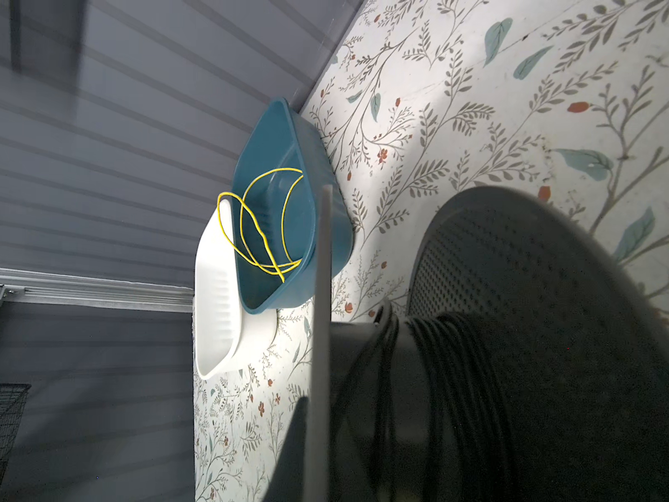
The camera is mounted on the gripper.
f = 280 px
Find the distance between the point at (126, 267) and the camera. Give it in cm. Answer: About 62.5 cm from the camera.
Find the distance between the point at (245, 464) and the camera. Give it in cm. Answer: About 39.0 cm from the camera.
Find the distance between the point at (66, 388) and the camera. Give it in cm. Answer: About 51.1 cm from the camera.
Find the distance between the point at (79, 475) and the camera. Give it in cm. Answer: About 46.2 cm from the camera.
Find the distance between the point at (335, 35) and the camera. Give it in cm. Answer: About 41.5 cm from the camera.
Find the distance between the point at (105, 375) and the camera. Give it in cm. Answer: About 55.9 cm from the camera.
